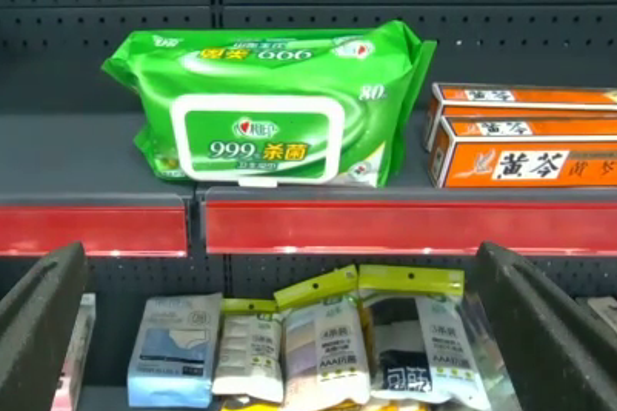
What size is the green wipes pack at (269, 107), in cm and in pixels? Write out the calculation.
Physical size ≈ 17.6 cm
Edges: (145, 112), (413, 102)
Apparent size = √((413 - 145)² + (112 - 102)²) = 268 px
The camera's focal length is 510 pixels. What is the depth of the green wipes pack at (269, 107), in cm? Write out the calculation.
Distance = focal length · physical size / apparent size = 510 · 17.6 / 268 = 33.5 cm
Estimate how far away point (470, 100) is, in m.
0.394
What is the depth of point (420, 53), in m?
0.314
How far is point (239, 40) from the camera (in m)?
0.347
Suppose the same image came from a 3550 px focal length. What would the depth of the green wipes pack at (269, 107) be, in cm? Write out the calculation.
Distance = focal length · physical size / apparent size = 3550 · 17.6 / 268 = 233.1 cm
